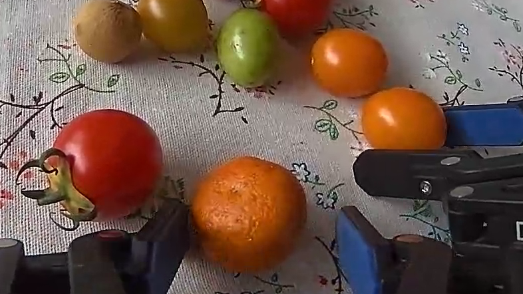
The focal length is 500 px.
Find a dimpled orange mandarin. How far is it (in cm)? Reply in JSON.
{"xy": [247, 214], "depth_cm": 14.3}
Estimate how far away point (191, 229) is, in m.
0.154
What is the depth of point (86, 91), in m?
0.184
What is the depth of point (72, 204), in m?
0.133
